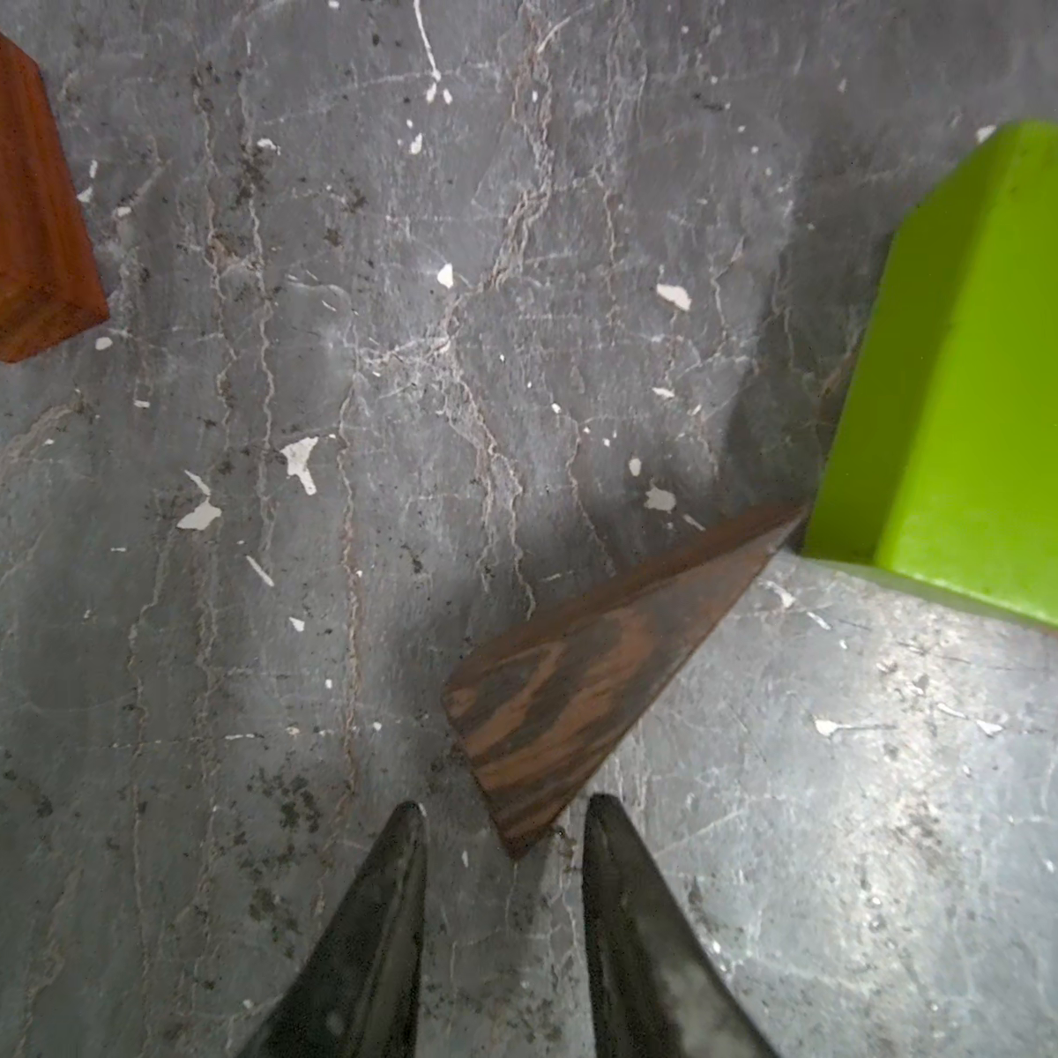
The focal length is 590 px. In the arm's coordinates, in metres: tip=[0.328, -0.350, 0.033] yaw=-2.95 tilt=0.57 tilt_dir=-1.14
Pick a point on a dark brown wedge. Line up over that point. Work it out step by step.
Dark brown wedge: pixel (592, 680)
Where the gripper would land: (517, 797)
Offset right in the image ≈ 0.014 m
Offset up in the image ≈ 0.026 m
Image right, in the arm's axes = (cos(yaw), sin(yaw)) = (cos(-2.95), sin(-2.95)) = (-0.982, -0.190)
Image up, in the arm's axes = (-sin(yaw), cos(yaw)) = (0.190, -0.982)
Move = offset right × image right + offset up × image up = 0.014 × (-0.982, -0.190) + 0.026 × (0.190, -0.982) = (-0.009, -0.028) m
Target = tip + move = (0.328, -0.350) + (-0.009, -0.028) = (0.319, -0.378) m
Length of the move = √((-0.009)² + (-0.028)²) = 0.029 m
Lined up to begin with (within 0.02 m)? 0.029 ≥ 0.02, so no
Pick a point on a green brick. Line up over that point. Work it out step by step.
Green brick: pixel (1034, 365)
Where the gripper would land: (517, 797)
Offset right in the image ≈ 0.072 m
Offset up in the image ≈ 0.066 m
Image right, in the arm's axes = (cos(yaw), sin(yaw)) = (cos(-2.95), sin(-2.95)) = (-0.982, -0.190)
Image up, in the arm's axes = (-sin(yaw), cos(yaw)) = (0.190, -0.982)
Move = offset right × image right + offset up × image up = 0.072 × (-0.982, -0.190) + 0.066 × (0.190, -0.982) = (-0.058, -0.078) m
Target = tip + move = (0.328, -0.350) + (-0.058, -0.078) = (0.270, -0.428) m
Length of the move = √((-0.058)² + (-0.078)²) = 0.097 m
Lined up to begin with (within 0.02 m)? 0.097 ≥ 0.02, so no
